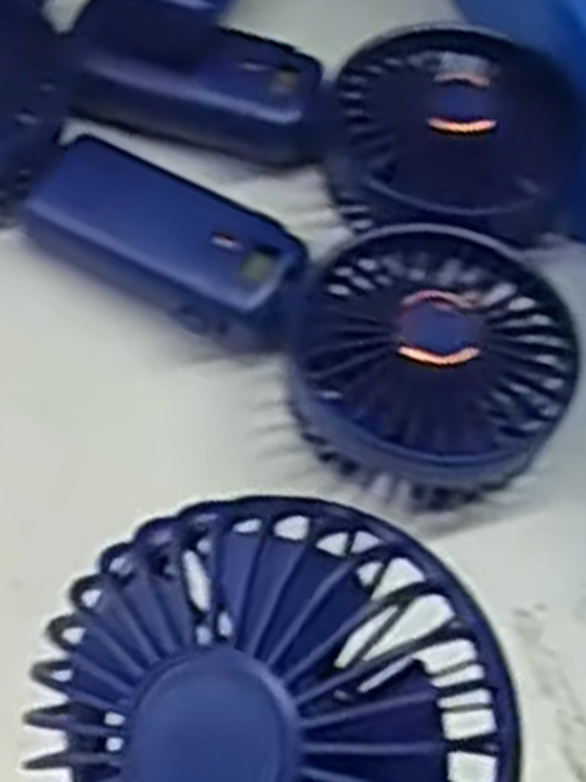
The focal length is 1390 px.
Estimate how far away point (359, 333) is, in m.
0.420
